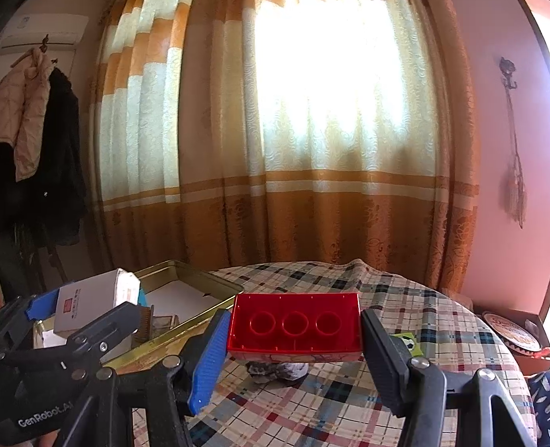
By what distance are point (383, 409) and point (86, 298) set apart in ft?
0.826

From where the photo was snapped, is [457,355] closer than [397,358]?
No

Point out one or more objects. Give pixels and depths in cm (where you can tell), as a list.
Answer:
- round tin [514,334]
- plaid tablecloth [311,413]: 16.2 cm
- red brick [295,327]: 10.7 cm

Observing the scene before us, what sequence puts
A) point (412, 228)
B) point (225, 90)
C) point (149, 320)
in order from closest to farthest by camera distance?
point (149, 320) < point (412, 228) < point (225, 90)

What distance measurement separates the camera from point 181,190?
79.9cm

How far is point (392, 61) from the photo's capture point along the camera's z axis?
21.95 inches

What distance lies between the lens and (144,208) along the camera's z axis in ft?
3.507

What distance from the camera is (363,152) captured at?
622 mm

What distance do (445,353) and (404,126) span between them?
637 mm

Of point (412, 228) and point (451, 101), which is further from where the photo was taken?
point (412, 228)

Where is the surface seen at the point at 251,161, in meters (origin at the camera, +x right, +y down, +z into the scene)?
(-0.076, -0.201, 0.769)

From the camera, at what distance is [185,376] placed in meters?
0.066

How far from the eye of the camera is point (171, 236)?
38.97 inches

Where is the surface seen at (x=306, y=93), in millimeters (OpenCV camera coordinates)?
(88, -399, 668)

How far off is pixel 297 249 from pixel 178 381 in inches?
29.01

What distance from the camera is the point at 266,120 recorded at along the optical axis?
28.61 inches

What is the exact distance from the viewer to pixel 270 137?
0.723 meters

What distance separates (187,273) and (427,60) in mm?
772
